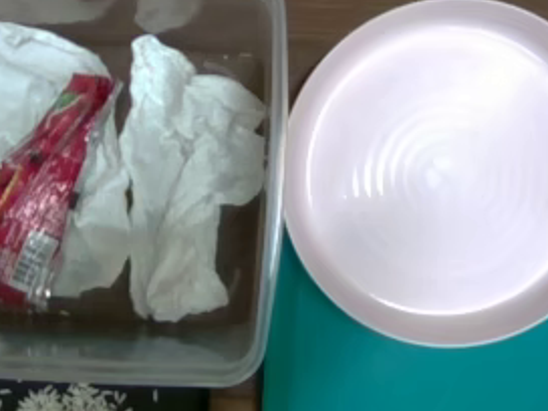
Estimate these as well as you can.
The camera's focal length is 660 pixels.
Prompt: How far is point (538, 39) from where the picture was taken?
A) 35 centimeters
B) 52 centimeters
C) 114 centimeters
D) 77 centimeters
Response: A) 35 centimeters

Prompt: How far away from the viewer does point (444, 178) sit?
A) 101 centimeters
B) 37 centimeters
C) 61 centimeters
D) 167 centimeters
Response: B) 37 centimeters

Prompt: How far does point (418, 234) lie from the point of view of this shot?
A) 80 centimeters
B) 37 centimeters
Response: B) 37 centimeters

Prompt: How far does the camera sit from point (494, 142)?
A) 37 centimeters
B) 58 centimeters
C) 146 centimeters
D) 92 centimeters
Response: A) 37 centimeters

